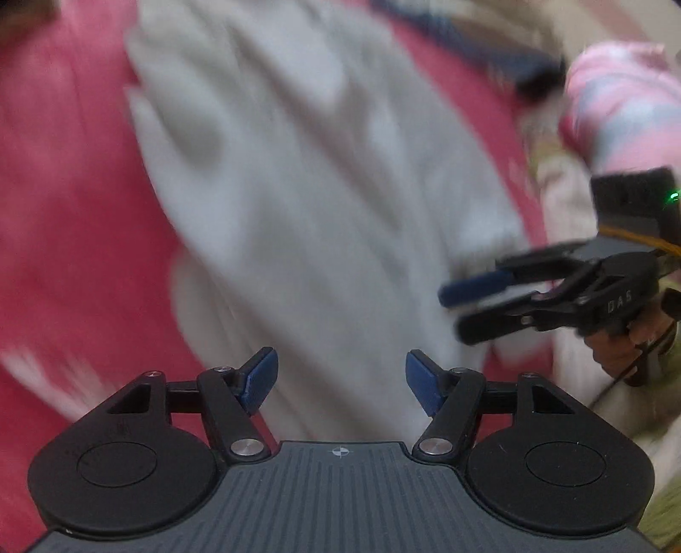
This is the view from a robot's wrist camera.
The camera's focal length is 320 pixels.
Q: Where along the depth axis is the spot at pixel (78, 239), counting from the camera? Roughly is fine.
A: 0.15 m.
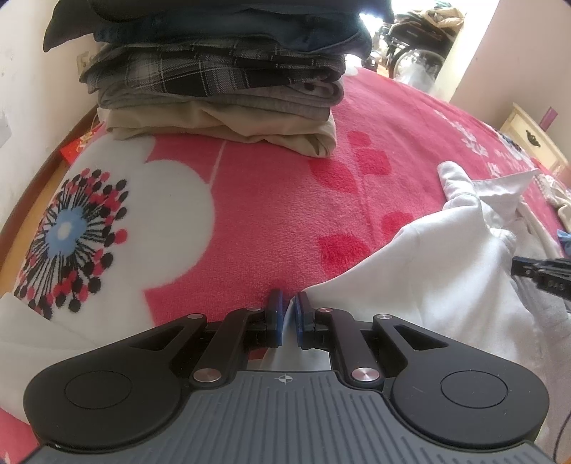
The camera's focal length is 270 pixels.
Q: Where along the depth axis is the spot at pixel (396, 358), counting from the camera? Roughly is fine.
A: 0.07 m.
